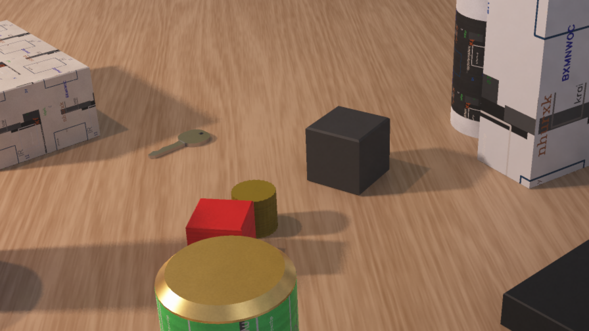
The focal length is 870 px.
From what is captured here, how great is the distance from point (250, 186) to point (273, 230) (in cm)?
3.4

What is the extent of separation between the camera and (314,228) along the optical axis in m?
0.594

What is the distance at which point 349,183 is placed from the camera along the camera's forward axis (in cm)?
63.0

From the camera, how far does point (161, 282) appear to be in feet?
1.046

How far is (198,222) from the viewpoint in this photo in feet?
1.769

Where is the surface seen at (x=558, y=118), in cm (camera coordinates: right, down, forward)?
(18.8, -3.3, 61.5)

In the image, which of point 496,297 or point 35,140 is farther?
point 35,140

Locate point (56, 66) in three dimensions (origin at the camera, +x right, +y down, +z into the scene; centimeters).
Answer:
(-19.5, -8.2, 71.0)

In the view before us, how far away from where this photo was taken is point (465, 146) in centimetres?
69.4

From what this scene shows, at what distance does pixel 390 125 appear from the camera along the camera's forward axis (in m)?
0.734

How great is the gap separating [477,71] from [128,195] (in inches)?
11.27

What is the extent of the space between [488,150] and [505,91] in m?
0.055

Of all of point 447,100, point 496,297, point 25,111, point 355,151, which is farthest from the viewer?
point 447,100

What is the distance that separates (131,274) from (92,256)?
3.7cm

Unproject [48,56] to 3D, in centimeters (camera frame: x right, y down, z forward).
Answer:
(-20.7, -9.2, 73.0)

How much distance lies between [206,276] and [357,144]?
307 mm

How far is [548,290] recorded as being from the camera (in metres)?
0.485

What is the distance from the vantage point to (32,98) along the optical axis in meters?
0.684

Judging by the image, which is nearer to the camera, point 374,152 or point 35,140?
point 374,152

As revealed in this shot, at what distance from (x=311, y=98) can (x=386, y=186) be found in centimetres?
17.3

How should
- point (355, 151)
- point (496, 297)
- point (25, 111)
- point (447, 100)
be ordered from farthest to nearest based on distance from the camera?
point (447, 100) → point (25, 111) → point (355, 151) → point (496, 297)

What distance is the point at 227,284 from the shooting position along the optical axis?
31.4 centimetres
